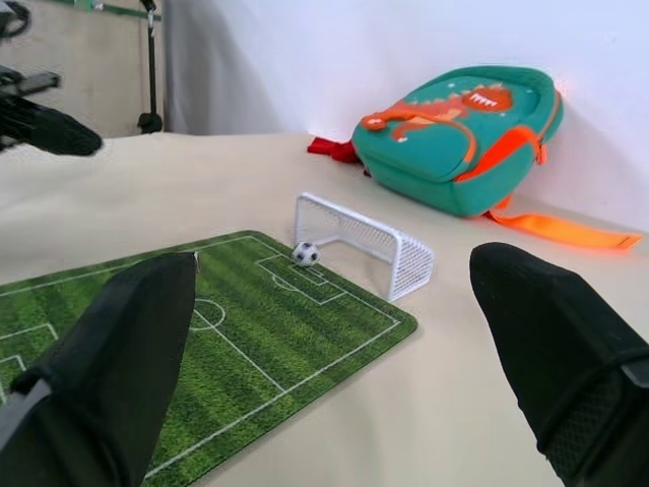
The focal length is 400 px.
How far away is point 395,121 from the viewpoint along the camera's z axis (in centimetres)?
58.1

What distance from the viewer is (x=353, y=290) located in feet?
1.04

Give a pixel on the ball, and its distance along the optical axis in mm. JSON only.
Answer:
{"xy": [306, 254], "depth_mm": 343}

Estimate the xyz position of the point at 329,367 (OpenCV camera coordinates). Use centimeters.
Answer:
(0.3, 7.1, 22.9)

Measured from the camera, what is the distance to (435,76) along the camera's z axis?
0.75 meters

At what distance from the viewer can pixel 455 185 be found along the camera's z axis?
1.606 feet

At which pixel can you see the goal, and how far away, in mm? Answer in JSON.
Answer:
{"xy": [365, 244], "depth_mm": 393}

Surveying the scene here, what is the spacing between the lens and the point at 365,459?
0.17 metres

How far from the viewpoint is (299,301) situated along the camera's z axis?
291 millimetres

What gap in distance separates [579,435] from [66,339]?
8.5cm

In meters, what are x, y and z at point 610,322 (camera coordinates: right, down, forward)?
(0.047, 0.013, 0.065)

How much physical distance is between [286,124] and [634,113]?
749 mm

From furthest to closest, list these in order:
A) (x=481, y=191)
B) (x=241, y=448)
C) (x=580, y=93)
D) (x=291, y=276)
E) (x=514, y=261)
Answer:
(x=580, y=93) > (x=481, y=191) > (x=291, y=276) > (x=241, y=448) > (x=514, y=261)

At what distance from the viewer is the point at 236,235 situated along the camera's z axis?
38.8cm

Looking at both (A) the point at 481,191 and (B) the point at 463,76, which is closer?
(A) the point at 481,191

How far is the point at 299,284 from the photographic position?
0.32 metres

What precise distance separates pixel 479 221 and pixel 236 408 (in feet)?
1.39

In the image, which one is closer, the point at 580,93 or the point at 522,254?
the point at 522,254

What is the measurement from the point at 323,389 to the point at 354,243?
0.20 m
